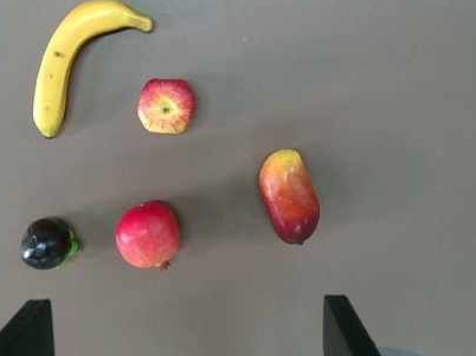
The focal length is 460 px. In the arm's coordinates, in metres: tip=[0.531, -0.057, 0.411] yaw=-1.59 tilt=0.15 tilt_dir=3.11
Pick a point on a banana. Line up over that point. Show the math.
Banana: pixel (96, 17)
Spot straight below the gripper: (212, 105)
Error right in the picture ≈ -0.126 m
Error up in the picture ≈ 0.110 m
Picture right, in the arm's axes = (cos(yaw), sin(yaw)) = (cos(-1.59), sin(-1.59)) = (-0.019, -1.000)
Picture up, in the arm's axes = (-sin(yaw), cos(yaw)) = (1.000, -0.019)
Move = error right × picture right + error up × picture up = -0.126 × (-0.019, -1.000) + 0.110 × (1.000, -0.019) = (0.112, 0.124) m
Goal = tip + move = (0.531, -0.057) + (0.112, 0.124) = (0.643, 0.067) m
Distance to move = √(0.112² + 0.124²) = 0.167 m
Lined up already (within 0.02 m)? 0.167 ≥ 0.02, so no
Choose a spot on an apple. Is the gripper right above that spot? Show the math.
Apple: pixel (167, 99)
Spot straight below the gripper: (212, 105)
Error right in the picture ≈ -0.047 m
Error up in the picture ≈ 0.017 m
Picture right, in the arm's axes = (cos(yaw), sin(yaw)) = (cos(-1.59), sin(-1.59)) = (-0.019, -1.000)
Picture up, in the arm's axes = (-sin(yaw), cos(yaw)) = (1.000, -0.019)
Move = error right × picture right + error up × picture up = -0.047 × (-0.019, -1.000) + 0.017 × (1.000, -0.019) = (0.018, 0.047) m
Goal = tip + move = (0.531, -0.057) + (0.018, 0.047) = (0.549, -0.010) m
Distance to move = √(0.018² + 0.047²) = 0.050 m
Lined up (within 0.02 m)? 0.050 ≥ 0.02, so no
